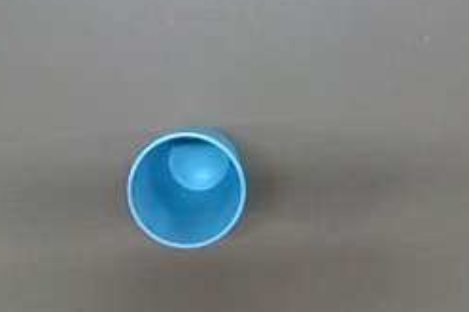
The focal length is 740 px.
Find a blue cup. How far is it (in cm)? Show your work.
Position in the image: (188, 176)
Opposite edges: (127, 189), (246, 189)
Size in pixels = 246 - 127 = 119 px
Physical size ≈ 9.0 cm
Depth = focal length * physical size / size in pixels = 740 * 9.0 / 119 = 56.0 cm
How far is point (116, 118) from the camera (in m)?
0.58
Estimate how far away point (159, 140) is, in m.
0.55
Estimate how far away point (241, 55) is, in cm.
57.6
